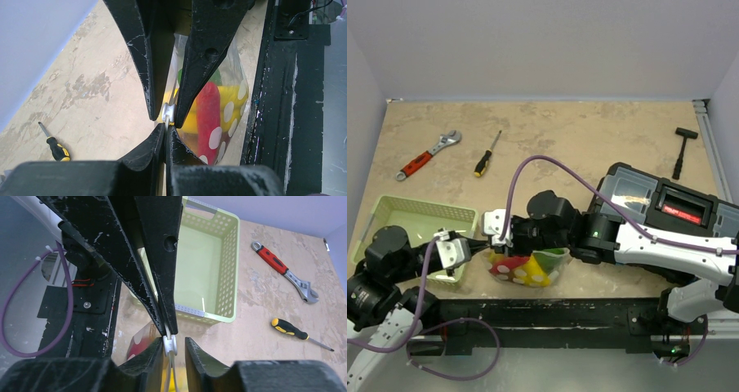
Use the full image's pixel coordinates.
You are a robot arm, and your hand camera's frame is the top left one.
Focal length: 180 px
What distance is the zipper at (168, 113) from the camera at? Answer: The camera is 0.143 m from the zipper at (168, 113).
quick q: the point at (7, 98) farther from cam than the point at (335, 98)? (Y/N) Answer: Y
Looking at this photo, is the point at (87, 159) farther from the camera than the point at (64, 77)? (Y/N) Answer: N
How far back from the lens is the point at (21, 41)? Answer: It's 0.582 m away.
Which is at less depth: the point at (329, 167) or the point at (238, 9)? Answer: The point at (238, 9) sits closer.
